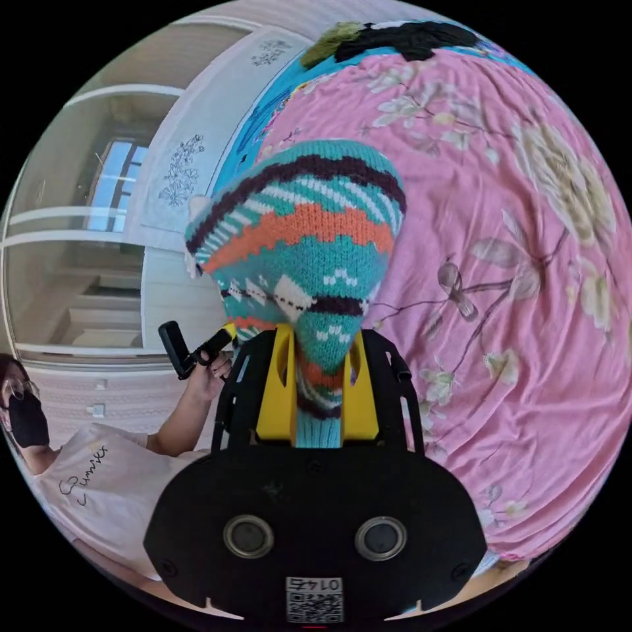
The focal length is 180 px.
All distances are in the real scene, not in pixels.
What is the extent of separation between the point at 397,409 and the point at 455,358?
123 millimetres

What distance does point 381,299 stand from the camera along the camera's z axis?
0.635 ft

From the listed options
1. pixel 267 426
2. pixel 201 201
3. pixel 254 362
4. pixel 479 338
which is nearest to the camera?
pixel 267 426

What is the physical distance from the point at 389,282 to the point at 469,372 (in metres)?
0.122

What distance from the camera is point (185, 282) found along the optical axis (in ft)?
3.652

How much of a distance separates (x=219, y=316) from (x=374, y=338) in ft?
5.070

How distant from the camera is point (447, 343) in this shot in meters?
0.148

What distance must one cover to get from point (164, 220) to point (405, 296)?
117.7 centimetres

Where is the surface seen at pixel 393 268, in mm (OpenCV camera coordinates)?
(82, -58, 183)

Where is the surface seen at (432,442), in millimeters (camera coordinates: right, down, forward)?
(114, 118, 139)

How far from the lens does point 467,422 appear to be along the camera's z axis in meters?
0.120

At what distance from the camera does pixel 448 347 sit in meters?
0.147

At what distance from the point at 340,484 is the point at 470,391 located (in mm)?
160

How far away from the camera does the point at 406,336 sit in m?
0.178

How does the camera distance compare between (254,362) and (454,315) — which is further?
(454,315)

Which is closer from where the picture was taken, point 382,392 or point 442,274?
point 382,392

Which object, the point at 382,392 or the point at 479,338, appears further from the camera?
the point at 479,338

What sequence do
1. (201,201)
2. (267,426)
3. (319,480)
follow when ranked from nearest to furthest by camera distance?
(319,480) → (267,426) → (201,201)

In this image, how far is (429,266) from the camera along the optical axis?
161mm

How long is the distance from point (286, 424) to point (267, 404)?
12 mm

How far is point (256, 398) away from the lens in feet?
0.230

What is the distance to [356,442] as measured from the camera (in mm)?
58

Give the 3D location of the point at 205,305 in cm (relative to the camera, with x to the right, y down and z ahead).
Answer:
(-86.9, -13.7, 127.9)
